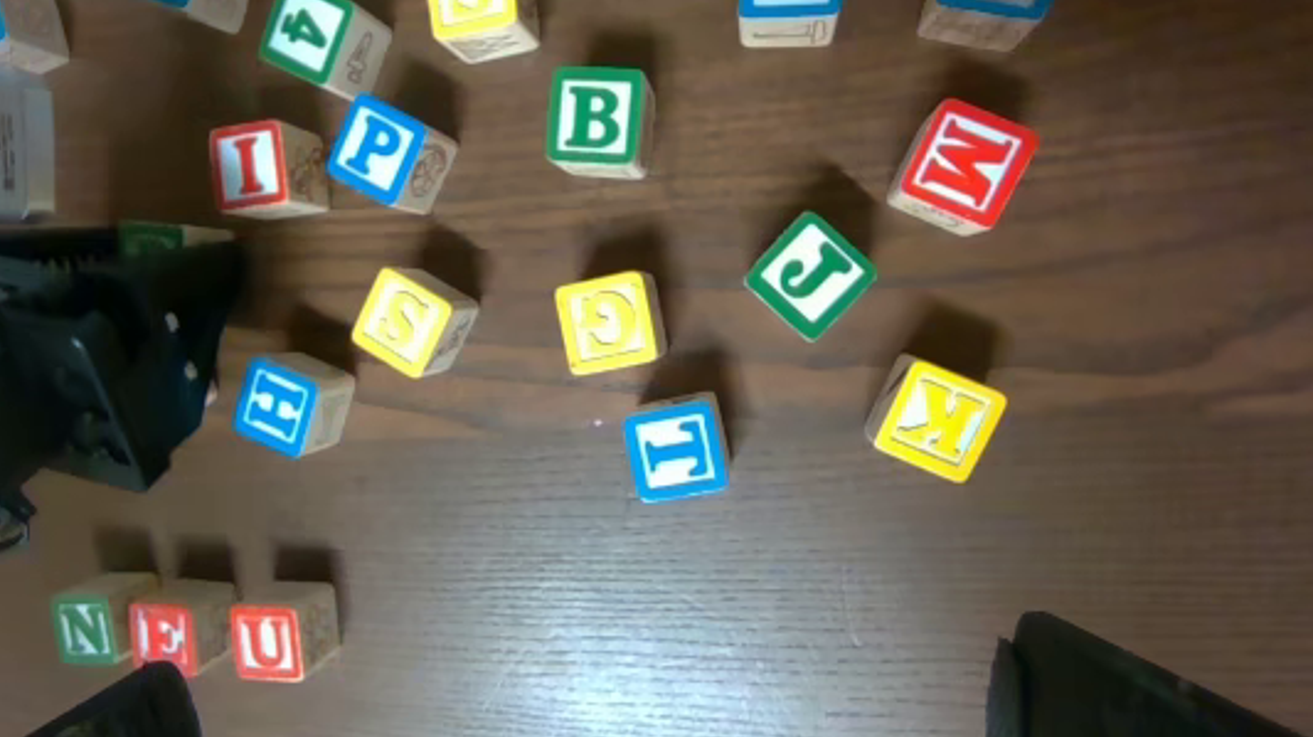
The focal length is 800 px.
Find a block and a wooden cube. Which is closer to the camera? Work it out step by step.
Block: at (971, 149), depth ≈ 23.2 cm
Wooden cube: at (267, 156), depth ≈ 28.6 cm
Depths: 23.2 < 28.6
Answer: block
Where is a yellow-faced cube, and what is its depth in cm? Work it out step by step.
Pixel: (612, 321)
Edge pixels: (562, 332), (658, 313)
Size in the image = √((658 - 562)² + (332 - 313)²) = 98 px
Physical size ≈ 3.3 cm
Distance = focal length × physical size / size in the image = 800 × 3.3 / 98 = 26.9 cm
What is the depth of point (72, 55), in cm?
33.3
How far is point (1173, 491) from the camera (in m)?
0.259
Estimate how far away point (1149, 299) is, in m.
0.253
